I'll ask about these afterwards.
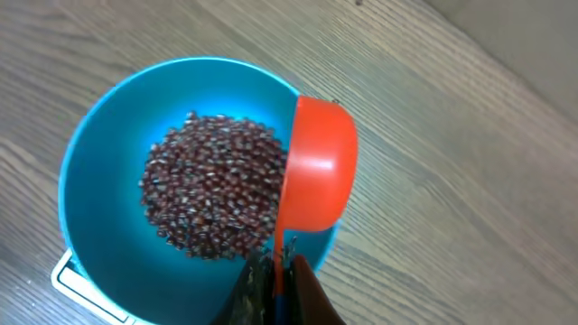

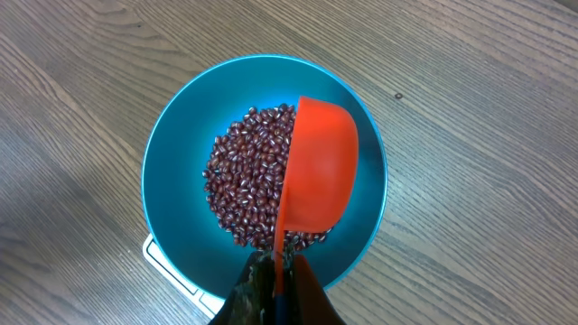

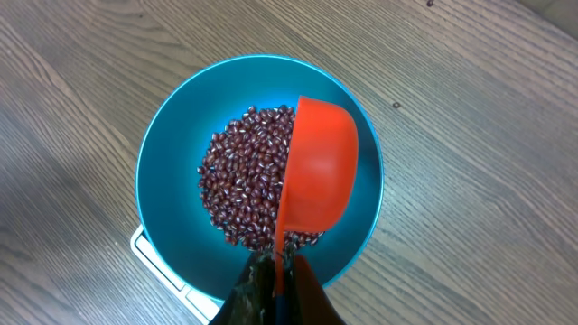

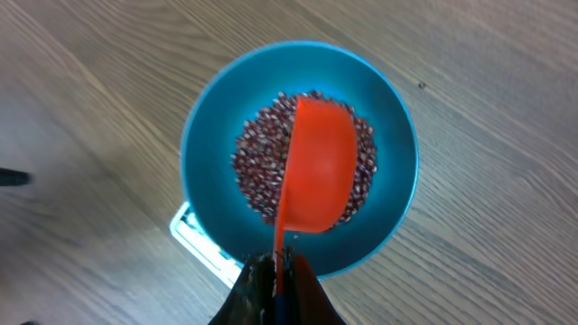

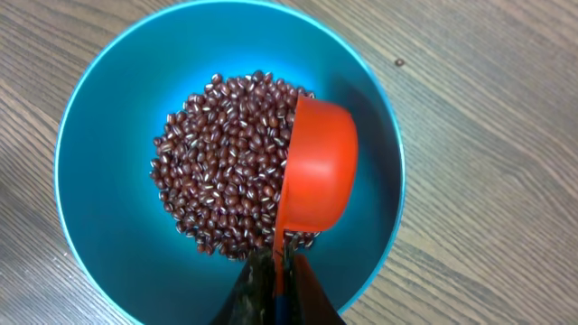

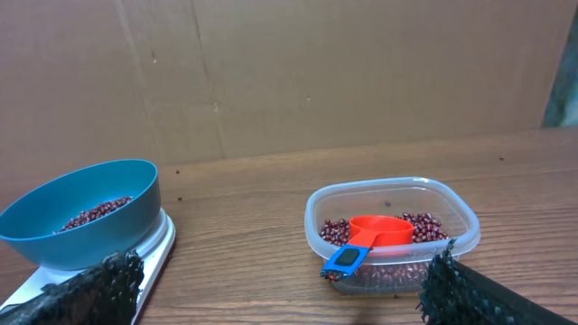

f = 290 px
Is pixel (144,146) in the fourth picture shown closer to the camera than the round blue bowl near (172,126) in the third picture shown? Nope.
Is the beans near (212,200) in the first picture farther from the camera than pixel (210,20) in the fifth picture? Yep.
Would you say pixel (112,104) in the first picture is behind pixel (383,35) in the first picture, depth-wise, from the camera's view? Nope.
